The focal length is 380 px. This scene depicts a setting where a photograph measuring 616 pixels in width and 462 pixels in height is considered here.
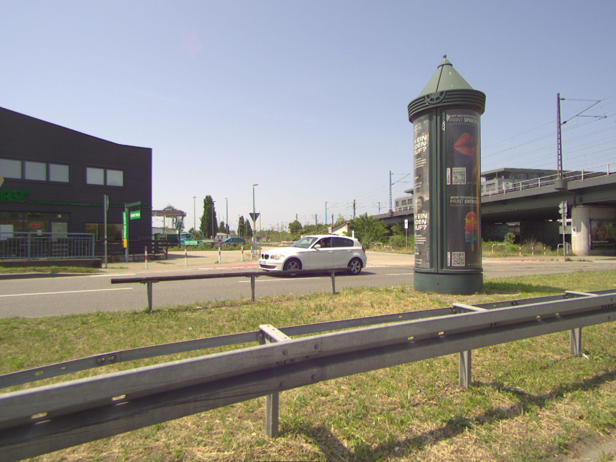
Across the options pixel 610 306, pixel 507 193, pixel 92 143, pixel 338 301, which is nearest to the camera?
pixel 610 306

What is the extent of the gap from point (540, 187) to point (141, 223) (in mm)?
38796

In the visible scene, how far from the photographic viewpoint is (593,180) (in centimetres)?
3476

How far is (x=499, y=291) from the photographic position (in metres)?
8.63

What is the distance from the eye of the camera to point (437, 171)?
8.63 m

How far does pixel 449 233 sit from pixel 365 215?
56127 millimetres

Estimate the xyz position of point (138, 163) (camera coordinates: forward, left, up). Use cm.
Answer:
(2535, 1160, 445)

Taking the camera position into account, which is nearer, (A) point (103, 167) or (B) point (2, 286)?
(B) point (2, 286)

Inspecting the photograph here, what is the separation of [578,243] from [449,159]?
3762cm

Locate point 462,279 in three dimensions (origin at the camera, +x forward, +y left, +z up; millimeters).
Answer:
(8497, -3391, -1030)

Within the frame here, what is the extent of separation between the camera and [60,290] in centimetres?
857

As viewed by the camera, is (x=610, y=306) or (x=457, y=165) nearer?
(x=610, y=306)

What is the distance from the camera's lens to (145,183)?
25691mm

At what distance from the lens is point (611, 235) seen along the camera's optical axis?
128 feet

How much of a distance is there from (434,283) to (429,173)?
2380mm

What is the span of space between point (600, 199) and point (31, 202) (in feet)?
154

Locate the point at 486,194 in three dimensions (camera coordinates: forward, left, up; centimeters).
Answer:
(4944, -2265, 448)

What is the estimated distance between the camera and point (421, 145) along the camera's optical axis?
8.87 metres

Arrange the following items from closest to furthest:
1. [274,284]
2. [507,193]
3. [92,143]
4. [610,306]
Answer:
[610,306] < [274,284] < [92,143] < [507,193]

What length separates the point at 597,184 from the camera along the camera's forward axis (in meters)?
36.8

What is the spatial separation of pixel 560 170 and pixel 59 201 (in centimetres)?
4292

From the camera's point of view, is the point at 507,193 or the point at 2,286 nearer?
the point at 2,286

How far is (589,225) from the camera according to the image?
3824cm
